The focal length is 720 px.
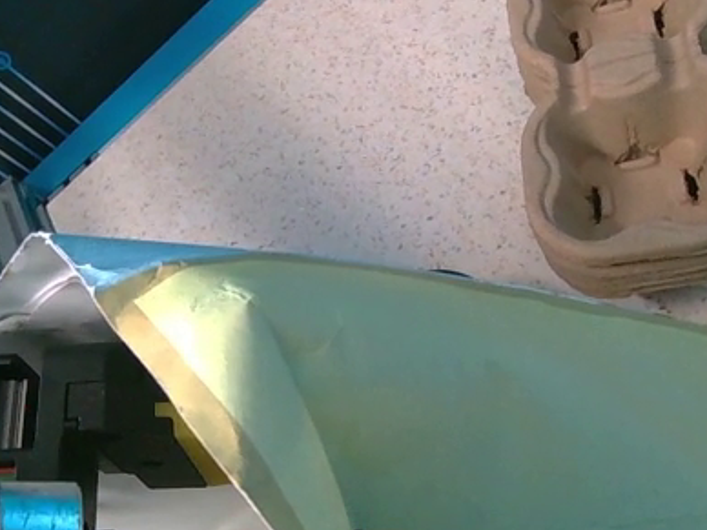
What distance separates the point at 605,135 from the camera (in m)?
0.37

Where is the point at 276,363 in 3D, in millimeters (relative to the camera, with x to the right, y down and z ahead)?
(-10, 13, 90)

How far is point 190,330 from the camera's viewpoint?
0.09m

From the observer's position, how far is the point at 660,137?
370mm

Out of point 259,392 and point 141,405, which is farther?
point 141,405

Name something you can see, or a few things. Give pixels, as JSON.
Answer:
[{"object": "pale bag", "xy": [580, 463]}]

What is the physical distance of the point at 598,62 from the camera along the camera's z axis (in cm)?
36.4

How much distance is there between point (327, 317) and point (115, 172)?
59.2cm

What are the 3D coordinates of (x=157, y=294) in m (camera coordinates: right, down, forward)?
(-0.026, 0.004, 0.093)

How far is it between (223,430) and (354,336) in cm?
3.2

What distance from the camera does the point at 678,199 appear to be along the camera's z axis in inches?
14.10

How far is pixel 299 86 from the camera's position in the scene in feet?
1.93

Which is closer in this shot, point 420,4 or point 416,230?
point 416,230

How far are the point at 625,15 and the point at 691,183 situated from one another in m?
0.12

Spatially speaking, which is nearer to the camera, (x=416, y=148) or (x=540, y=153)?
(x=540, y=153)

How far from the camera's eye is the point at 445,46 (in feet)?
1.75

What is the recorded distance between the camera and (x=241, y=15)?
0.68 m

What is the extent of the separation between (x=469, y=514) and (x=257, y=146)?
49.9 cm
